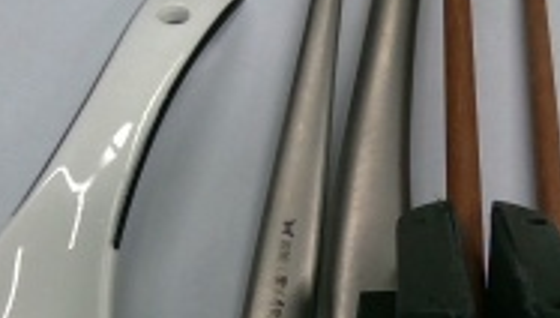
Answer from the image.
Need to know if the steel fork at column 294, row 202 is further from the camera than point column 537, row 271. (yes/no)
Yes.
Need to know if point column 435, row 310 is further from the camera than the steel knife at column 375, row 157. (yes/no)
No.
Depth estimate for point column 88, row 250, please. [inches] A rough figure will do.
~5 inches.
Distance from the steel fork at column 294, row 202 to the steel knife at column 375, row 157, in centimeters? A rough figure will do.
~2 centimeters.
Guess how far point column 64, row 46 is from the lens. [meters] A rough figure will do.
~0.15 meters.
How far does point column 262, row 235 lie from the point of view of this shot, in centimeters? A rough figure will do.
~13 centimeters.
